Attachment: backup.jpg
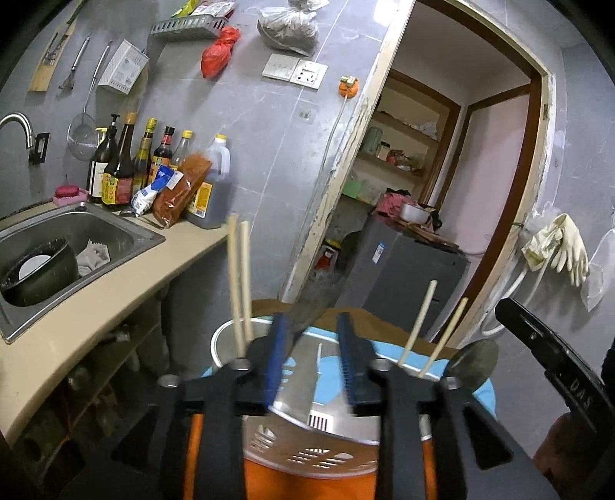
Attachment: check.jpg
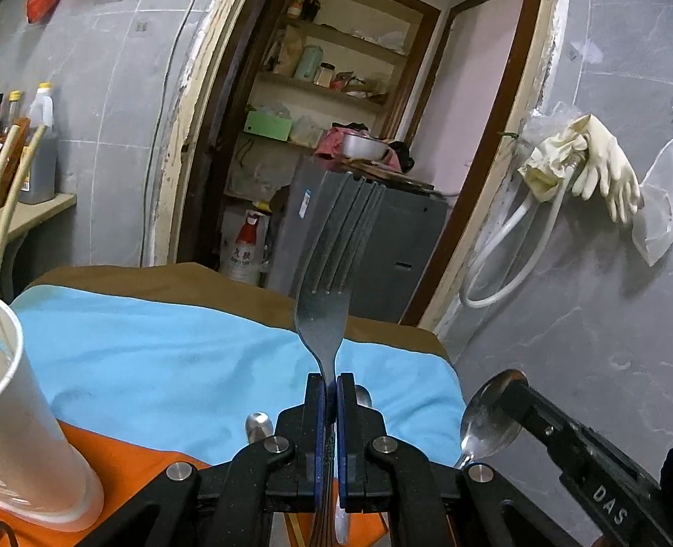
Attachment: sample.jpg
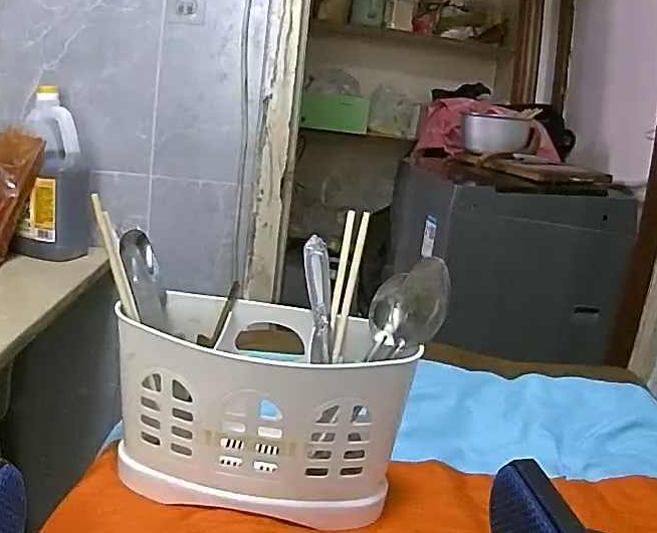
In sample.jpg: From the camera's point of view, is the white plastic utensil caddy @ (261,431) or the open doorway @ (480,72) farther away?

The open doorway.

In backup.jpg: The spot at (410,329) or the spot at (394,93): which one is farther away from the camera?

The spot at (394,93).

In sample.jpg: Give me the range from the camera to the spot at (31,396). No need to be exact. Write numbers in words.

Ninety-eight centimetres.

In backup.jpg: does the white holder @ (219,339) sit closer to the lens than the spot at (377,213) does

Yes.

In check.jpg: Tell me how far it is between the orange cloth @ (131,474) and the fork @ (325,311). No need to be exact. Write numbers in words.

Seventeen centimetres.

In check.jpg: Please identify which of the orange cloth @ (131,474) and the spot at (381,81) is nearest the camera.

The orange cloth @ (131,474).

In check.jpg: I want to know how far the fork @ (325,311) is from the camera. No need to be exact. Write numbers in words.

Twelve centimetres.

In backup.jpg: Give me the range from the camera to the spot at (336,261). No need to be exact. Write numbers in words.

One hundred seventy centimetres.

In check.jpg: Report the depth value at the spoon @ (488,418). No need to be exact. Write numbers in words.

Fifteen centimetres.

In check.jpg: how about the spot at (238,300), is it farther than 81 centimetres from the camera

No.

